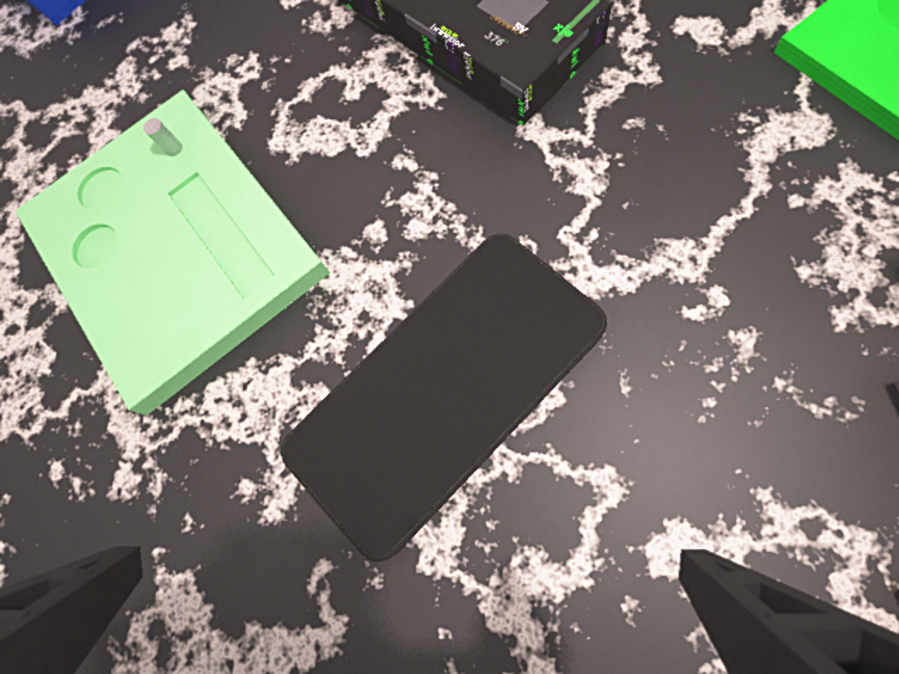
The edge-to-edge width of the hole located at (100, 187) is 2.6 centimetres.
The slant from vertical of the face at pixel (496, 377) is 90°.
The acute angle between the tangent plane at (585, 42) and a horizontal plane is 89°.
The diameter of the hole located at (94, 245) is 2.5 centimetres.
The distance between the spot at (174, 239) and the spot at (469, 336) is 16.0 centimetres.
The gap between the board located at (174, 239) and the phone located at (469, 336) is 4.9 centimetres.
